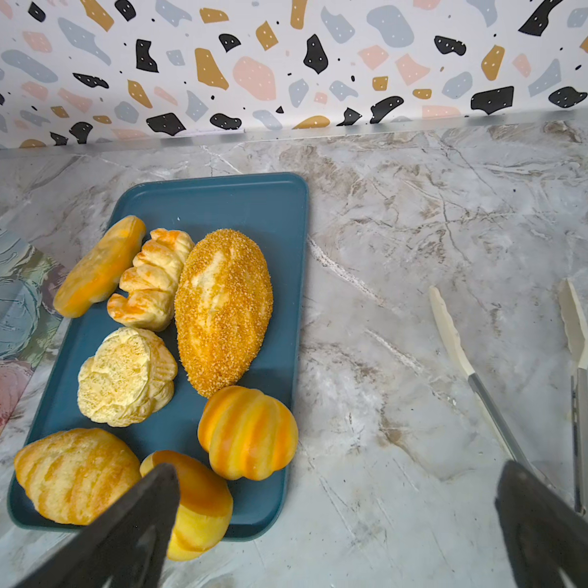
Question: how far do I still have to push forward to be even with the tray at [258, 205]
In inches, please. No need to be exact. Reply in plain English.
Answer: The gripper's remaining advance to be level with the tray at [258, 205] is 15 in.

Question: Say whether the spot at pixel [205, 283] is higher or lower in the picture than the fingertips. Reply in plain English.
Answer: In the picture, the spot at pixel [205, 283] appears higher than the fingertips.

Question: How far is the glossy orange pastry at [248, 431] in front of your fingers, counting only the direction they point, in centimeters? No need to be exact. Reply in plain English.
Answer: The approach-axis offset between the TCP and the glossy orange pastry at [248, 431] is 13 cm.

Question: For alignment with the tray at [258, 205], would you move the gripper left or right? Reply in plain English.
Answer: Horizontally, the tray at [258, 205] is offset from the gripper to the left.

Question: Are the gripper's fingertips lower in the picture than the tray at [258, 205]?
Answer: Yes.

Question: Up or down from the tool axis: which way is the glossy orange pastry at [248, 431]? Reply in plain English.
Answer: To aim directly at the glossy orange pastry at [248, 431], the end effector must shift, in its own frame, down.

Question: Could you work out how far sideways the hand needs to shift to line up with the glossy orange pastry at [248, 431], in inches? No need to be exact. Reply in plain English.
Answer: The lateral shift required before the jaws line up with the glossy orange pastry at [248, 431] is 3 in to the left.

